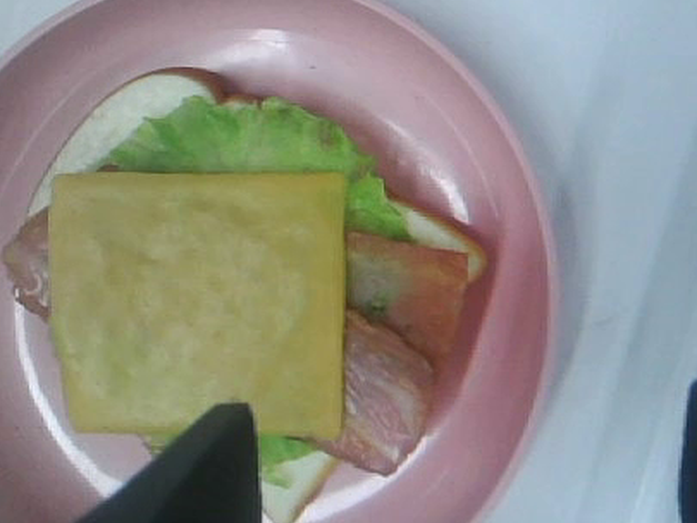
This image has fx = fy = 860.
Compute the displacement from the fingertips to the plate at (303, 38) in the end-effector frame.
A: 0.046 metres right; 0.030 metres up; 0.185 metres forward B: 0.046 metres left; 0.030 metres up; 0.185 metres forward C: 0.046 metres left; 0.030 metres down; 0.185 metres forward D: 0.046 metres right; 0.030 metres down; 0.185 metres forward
B

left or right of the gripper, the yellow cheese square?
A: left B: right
A

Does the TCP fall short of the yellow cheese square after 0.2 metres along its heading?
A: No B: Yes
A

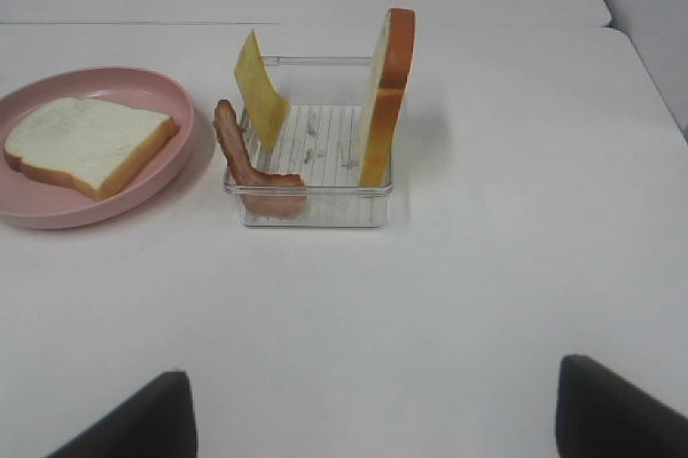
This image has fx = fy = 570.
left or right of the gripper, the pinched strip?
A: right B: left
B

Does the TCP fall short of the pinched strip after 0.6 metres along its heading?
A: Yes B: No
B

